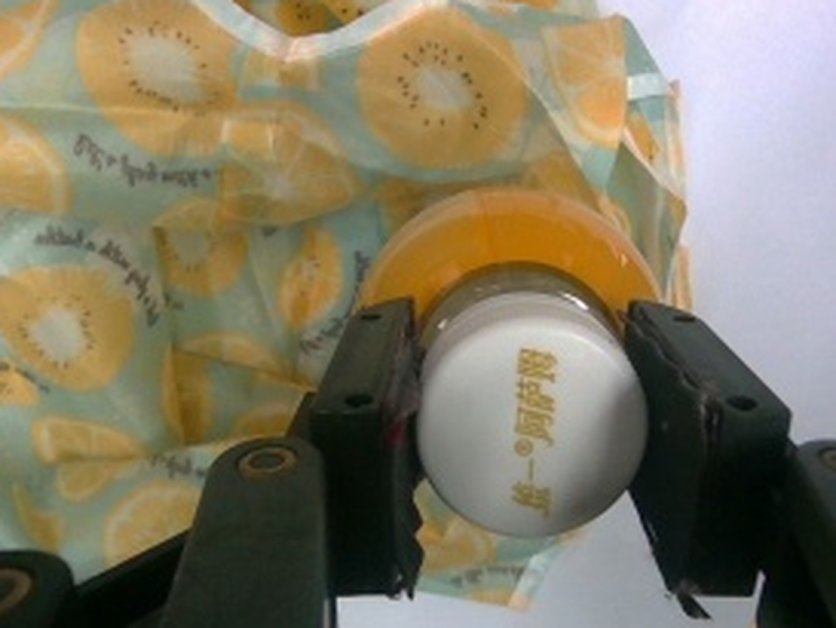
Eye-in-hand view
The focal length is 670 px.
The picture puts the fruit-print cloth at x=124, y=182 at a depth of 20 centimetres.
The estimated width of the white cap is 3 centimetres.
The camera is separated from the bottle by 11 centimetres.
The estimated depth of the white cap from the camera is 9 centimetres.
